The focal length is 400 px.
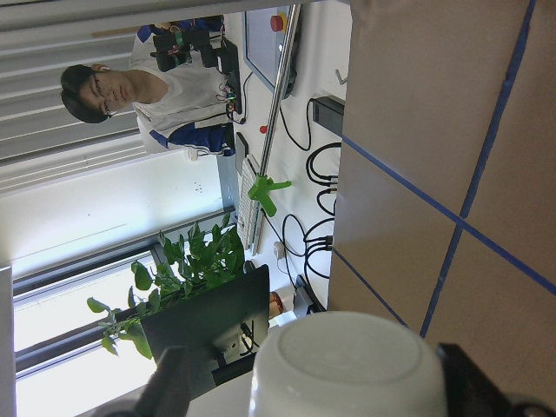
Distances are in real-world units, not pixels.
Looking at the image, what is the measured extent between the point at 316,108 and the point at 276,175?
0.367 metres

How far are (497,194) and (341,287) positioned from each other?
0.437m

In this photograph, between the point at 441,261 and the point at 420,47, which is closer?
the point at 420,47

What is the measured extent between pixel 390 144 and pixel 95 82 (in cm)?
107.5

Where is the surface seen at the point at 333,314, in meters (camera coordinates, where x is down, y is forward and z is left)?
(0.041, 0.159, -0.021)

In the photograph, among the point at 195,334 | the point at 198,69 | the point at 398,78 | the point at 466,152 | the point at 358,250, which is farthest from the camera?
the point at 198,69

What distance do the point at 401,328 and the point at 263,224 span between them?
1197mm

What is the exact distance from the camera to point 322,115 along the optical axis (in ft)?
2.497

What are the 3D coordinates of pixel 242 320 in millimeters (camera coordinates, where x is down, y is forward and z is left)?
(290, 1050, 96)

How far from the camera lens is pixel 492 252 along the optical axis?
447 mm

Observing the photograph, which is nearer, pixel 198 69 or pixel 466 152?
pixel 466 152

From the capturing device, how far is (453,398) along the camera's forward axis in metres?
0.127

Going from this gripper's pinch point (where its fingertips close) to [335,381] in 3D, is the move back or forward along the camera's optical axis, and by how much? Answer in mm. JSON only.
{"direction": "back", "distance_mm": 31}

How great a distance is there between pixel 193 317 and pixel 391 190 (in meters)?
0.586

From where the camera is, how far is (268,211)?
107.0 cm

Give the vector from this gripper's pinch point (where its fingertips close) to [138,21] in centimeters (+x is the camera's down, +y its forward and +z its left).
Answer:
(-23.4, 22.0, 14.5)

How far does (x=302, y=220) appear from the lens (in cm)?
105.2

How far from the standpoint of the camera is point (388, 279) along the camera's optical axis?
25.44 inches

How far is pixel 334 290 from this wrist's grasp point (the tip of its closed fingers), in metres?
0.694

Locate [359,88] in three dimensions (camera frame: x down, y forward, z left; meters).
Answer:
(-0.167, 0.562, -0.110)

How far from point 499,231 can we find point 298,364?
36.9 cm

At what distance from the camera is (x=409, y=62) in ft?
1.535

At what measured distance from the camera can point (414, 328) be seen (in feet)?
2.050

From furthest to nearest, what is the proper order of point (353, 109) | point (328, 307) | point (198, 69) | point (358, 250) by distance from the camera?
point (198, 69)
point (328, 307)
point (358, 250)
point (353, 109)

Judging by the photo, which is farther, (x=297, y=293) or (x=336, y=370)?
(x=297, y=293)

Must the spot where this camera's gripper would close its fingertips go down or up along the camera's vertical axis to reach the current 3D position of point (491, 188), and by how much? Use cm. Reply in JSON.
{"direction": "up", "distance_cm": 7.8}

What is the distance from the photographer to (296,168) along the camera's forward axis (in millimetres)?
990
